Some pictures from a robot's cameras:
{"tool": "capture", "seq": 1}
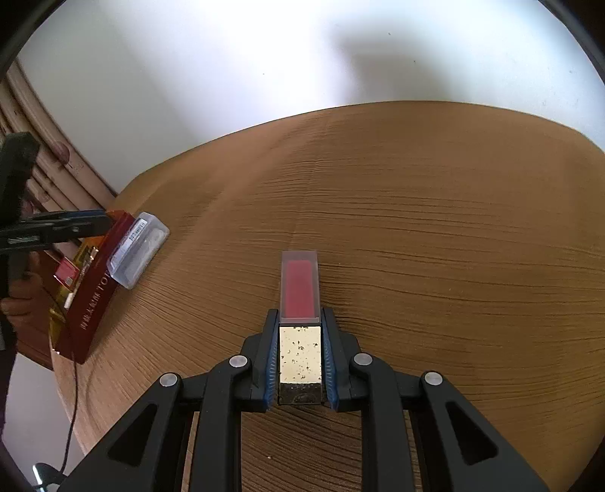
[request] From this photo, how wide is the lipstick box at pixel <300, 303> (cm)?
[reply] 1.9 cm
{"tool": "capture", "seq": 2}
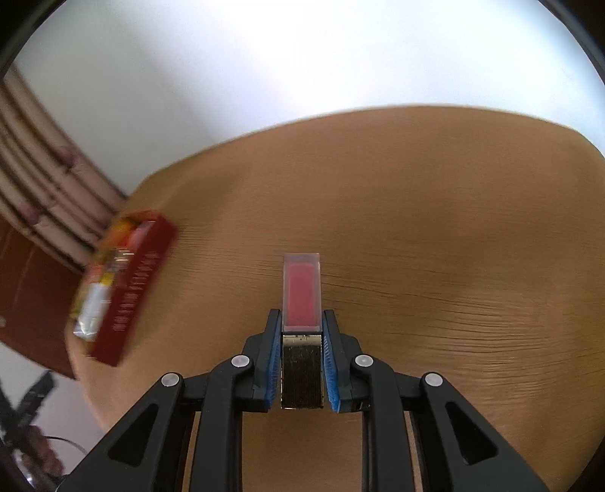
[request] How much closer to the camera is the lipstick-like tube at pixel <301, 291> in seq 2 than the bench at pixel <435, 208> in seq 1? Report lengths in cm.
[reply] 4.3 cm
